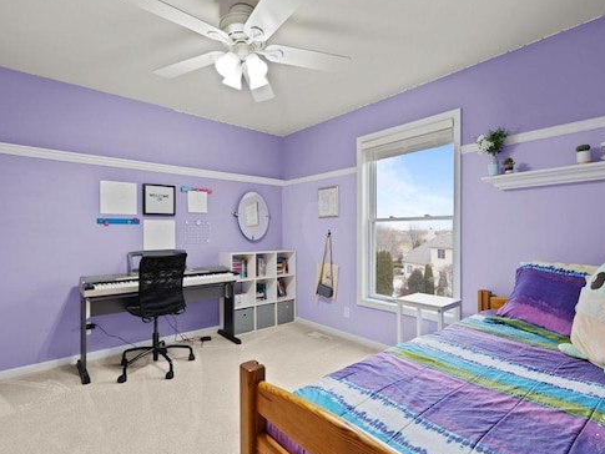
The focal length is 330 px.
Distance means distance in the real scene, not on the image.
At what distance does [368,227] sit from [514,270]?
1503 millimetres

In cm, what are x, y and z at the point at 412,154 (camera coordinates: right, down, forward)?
(111, -74, 334)

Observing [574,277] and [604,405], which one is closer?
[604,405]

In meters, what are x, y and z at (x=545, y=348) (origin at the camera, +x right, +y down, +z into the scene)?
(1.19, 0.60, 1.61)

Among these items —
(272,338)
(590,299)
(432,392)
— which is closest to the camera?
(432,392)

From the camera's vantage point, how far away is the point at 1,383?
2.62 meters

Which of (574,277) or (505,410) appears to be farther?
(574,277)

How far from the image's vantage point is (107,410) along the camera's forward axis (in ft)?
7.34

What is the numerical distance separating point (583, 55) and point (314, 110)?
236 centimetres

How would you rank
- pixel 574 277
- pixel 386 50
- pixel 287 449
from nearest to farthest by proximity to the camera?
pixel 287 449
pixel 574 277
pixel 386 50

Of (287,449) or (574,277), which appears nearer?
(287,449)

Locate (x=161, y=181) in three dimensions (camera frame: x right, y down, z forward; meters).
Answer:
(-1.57, -0.51, 3.60)

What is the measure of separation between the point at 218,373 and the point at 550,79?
137 inches

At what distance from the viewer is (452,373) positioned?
1.35 meters

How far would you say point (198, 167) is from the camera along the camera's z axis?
12.8ft

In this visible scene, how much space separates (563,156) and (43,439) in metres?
3.84

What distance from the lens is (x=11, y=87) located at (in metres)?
2.80

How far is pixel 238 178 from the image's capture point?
13.9ft

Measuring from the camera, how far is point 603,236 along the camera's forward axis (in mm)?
2147

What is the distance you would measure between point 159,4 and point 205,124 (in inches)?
95.9

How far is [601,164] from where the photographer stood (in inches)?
81.1

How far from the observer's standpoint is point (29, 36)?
2.34m

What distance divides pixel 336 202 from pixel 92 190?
2.58m
